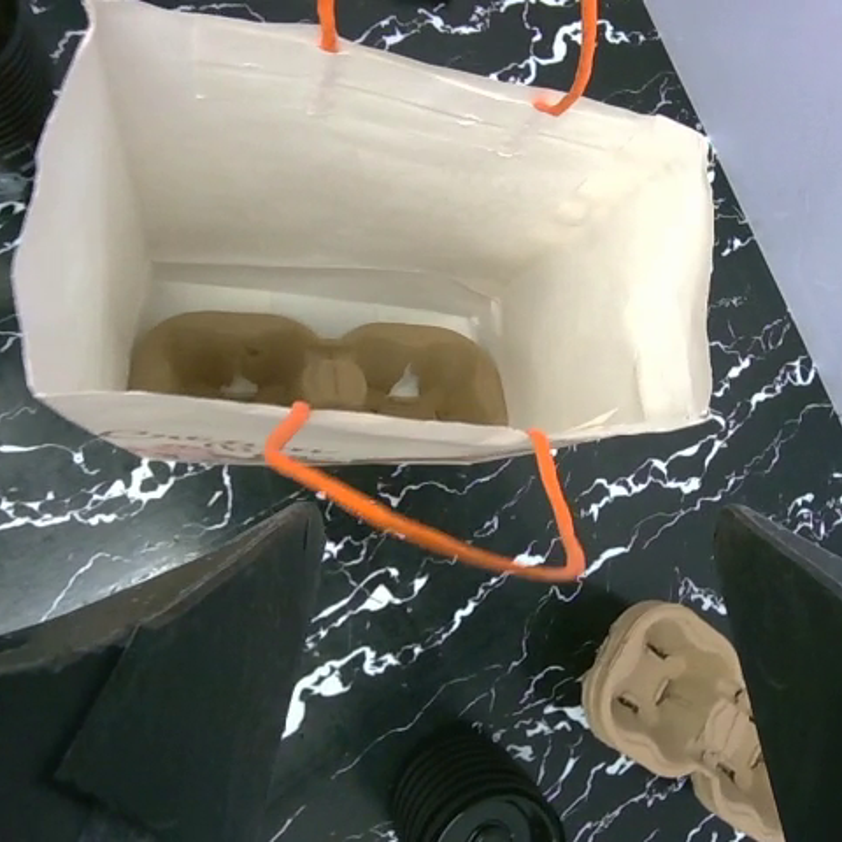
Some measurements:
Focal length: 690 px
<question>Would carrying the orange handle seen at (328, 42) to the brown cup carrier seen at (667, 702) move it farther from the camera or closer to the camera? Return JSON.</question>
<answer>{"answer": "farther"}</answer>
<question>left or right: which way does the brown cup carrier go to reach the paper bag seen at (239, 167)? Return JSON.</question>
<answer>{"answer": "left"}</answer>
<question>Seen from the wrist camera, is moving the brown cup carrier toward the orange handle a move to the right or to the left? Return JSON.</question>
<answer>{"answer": "left"}</answer>
